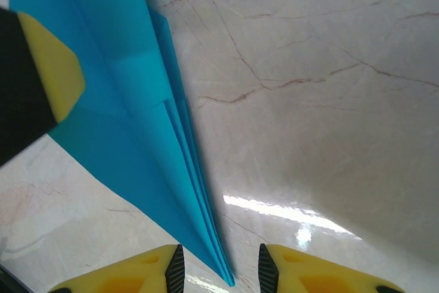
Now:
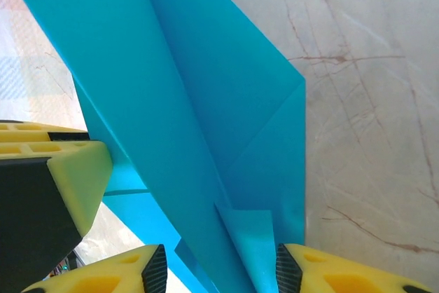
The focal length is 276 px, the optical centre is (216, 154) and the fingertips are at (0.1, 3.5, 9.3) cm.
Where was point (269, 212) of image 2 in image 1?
[164, 106]
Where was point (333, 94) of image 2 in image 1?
[182, 21]
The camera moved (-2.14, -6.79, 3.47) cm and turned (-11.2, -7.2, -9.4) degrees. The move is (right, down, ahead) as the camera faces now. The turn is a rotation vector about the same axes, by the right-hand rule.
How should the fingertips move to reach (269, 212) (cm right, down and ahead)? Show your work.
Match in image 1: (164, 106)
Lens distortion: small
With the camera's turn undone = (164, 106) rotated by (11.2, 7.2, 9.4) degrees = (211, 43)
Shift in y = 43 - 212 = -169 px
Pixels from centre = 43 - 154 = -111 px
Depth = (focal length · move down - pixels from centre · move ahead) / shift = (276 · (-6.79) - (-111) · 3.47) / (-169) = (-1874.04 - (-385.17)) / (-169) = -1488.87 / (-169) = 8.8 cm
Right of the camera = (x - centre x) · depth / focal length = (269 - 216) · 8.8 / 276 = 1.7 cm
Down from the camera = (y - centre y) · depth / focal length = (212 - 154) · 8.8 / 276 = 1.8 cm
Offset = (right, down, depth) - fingertips = (1.7, 1.8, 8.8) - (0.1, 3.5, 9.3) = (1.6, -1.7, -0.5) cm
Between the fingers? maybe
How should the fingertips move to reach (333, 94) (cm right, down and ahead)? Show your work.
Match in image 1: (182, 21)
Lens distortion: small
With the camera's turn undone = (182, 21) rotated by (11.2, 7.2, 9.4) degrees = (244, -54)
Shift in y = -54 - 94 = -148 px
Pixels from centre = -54 - 154 = -208 px
Depth = (focal length · move down - pixels from centre · move ahead) / shift = (276 · (-6.79) - (-208) · 3.47) / (-148) = (-1874.04 - (-721.76)) / (-148) = -1152.28 / (-148) = 7.8 cm
Right of the camera = (x - centre x) · depth / focal length = (333 - 216) · 7.8 / 276 = 3.3 cm
Down from the camera = (y - centre y) · depth / focal length = (94 - 154) · 7.8 / 276 = -1.7 cm
Offset = (right, down, depth) - fingertips = (3.3, -1.7, 7.8) - (0.1, 3.5, 9.3) = (3.2, -5.2, -1.5) cm
Between the fingers? no
